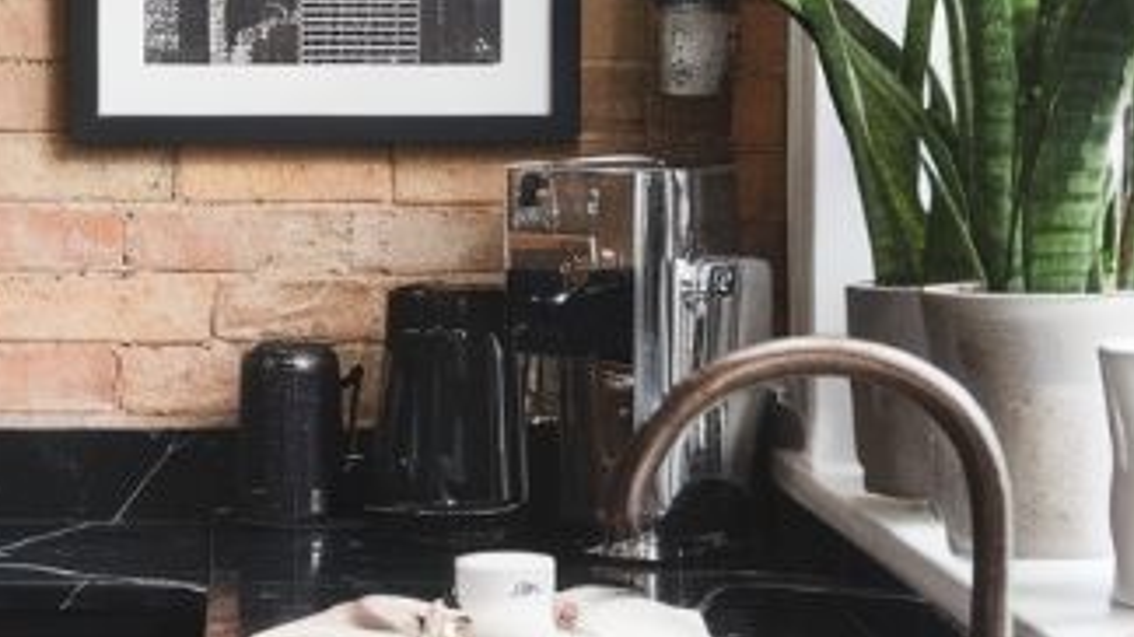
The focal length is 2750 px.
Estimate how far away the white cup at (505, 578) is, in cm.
216.6
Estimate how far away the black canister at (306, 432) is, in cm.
282.4
